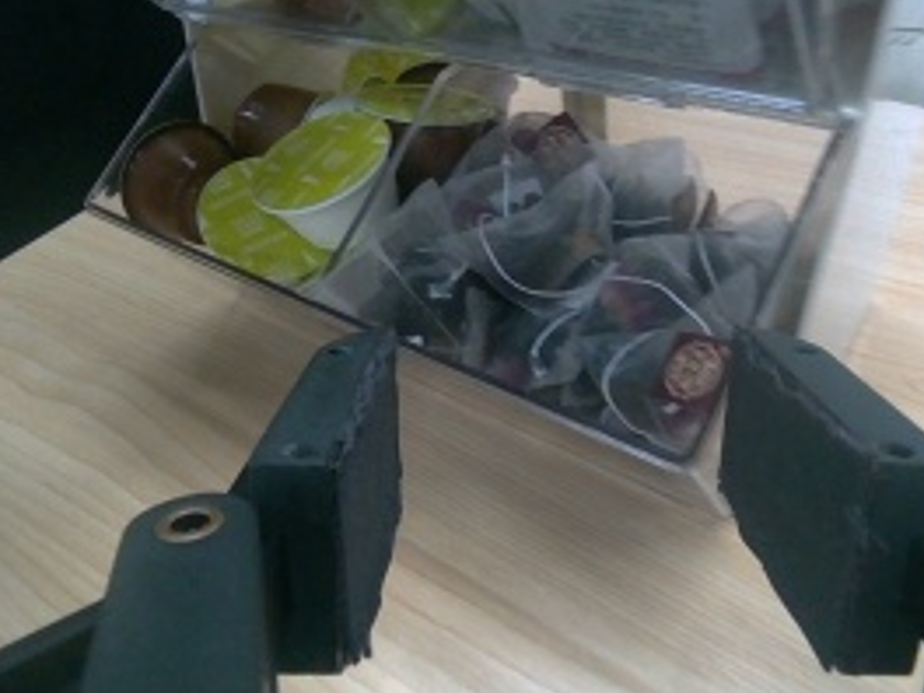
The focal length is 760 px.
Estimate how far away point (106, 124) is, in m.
1.153
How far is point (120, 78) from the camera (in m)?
1.150
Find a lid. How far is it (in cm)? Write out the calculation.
Position in the image: (323, 159)
Endpoints: (258, 191), (386, 127)
Apparent span = √((386 − 258)² + (191 − 127)²) = 143 px
True span ≈ 5.0 cm
Depth = focal length × true span ÷ apparent span = 760 × 5.0 ÷ 143 = 26.6 cm
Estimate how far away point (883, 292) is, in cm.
31.8
